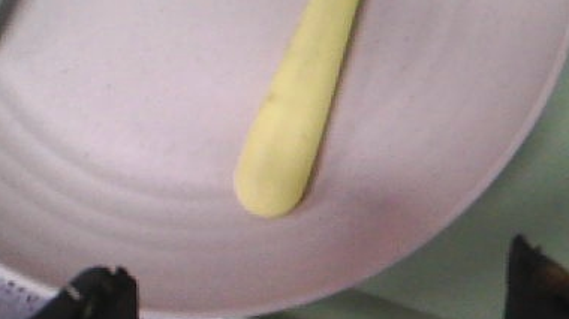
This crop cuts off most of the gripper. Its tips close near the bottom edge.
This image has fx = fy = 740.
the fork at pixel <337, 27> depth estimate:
9.2 inches
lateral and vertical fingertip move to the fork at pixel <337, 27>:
right by 0.3 inches; up by 0.6 inches
